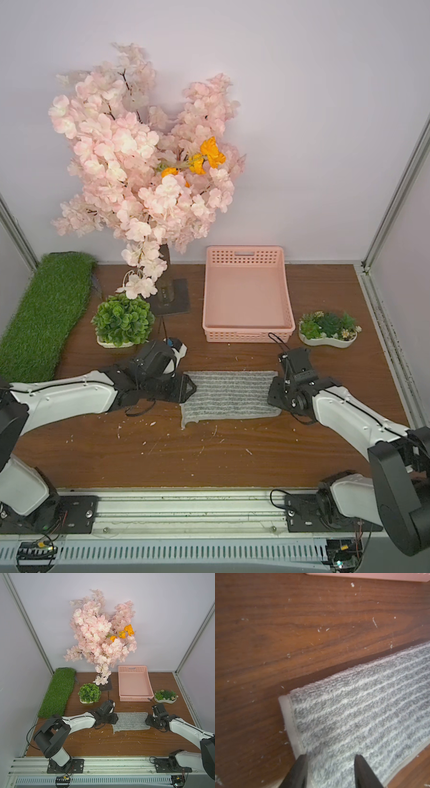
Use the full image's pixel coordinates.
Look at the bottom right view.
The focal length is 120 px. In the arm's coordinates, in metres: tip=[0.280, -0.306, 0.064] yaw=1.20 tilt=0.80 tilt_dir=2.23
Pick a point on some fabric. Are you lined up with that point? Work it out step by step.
Fabric: at (373, 712)
Spot straight below the gripper: (318, 744)
Gap right in the picture ≈ 0.065 m
Gap up in the picture ≈ 0.026 m
Picture right, in the arm's axes = (cos(yaw), sin(yaw)) = (cos(1.20), sin(1.20)) = (0.362, 0.932)
Picture up, in the arm's axes = (-sin(yaw), cos(yaw)) = (-0.932, 0.362)
Move = gap right · picture right + gap up · picture up = 0.065 · (0.362, 0.932) + 0.026 · (-0.932, 0.362) = (-0.001, 0.070) m
New position = tip + move = (0.280, -0.306) + (-0.001, 0.070) = (0.279, -0.236) m
Distance to move = √((-0.001)² + 0.070²) = 0.070 m
Lined up (within 0.02 m)? 0.070 ≥ 0.02, so no
